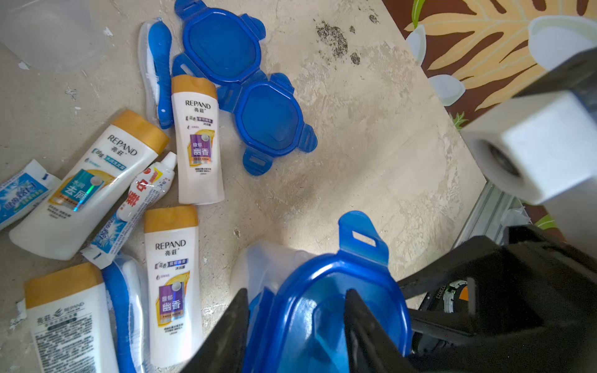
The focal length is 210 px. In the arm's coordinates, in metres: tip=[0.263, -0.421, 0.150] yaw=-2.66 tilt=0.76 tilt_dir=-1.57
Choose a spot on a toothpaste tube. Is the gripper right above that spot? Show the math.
Toothpaste tube: pixel (150, 185)
Going straight down, the gripper lands at: (297, 302)
Offset right in the picture ≈ -0.088 m
Offset up in the picture ≈ 0.066 m
Picture right, in the arm's axes = (cos(yaw), sin(yaw)) = (cos(-2.66), sin(-2.66)) = (-0.886, -0.463)
Picture up, in the arm's axes = (-sin(yaw), cos(yaw)) = (0.463, -0.886)
Move = offset right × picture right + offset up × picture up = -0.088 × (-0.886, -0.463) + 0.066 × (0.463, -0.886) = (0.109, -0.018) m
Goal = tip + move = (0.263, -0.421) + (0.109, -0.018) = (0.372, -0.439) m
Length of the move = √(0.109² + (-0.018)²) = 0.110 m
Lined up (within 0.02 m)? 0.110 ≥ 0.02, so no
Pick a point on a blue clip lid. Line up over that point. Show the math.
Blue clip lid: pixel (222, 36)
Going straight down, the gripper lands at: (297, 302)
Offset right in the picture ≈ -0.037 m
Offset up in the picture ≈ 0.236 m
Picture right, in the arm's axes = (cos(yaw), sin(yaw)) = (cos(-2.66), sin(-2.66)) = (-0.886, -0.463)
Picture up, in the arm's axes = (-sin(yaw), cos(yaw)) = (0.463, -0.886)
Move = offset right × picture right + offset up × picture up = -0.037 × (-0.886, -0.463) + 0.236 × (0.463, -0.886) = (0.142, -0.192) m
Goal = tip + move = (0.263, -0.421) + (0.142, -0.192) = (0.405, -0.613) m
Length of the move = √(0.142² + (-0.192)²) = 0.239 m
Lined up already (within 0.02 m)? 0.239 ≥ 0.02, so no
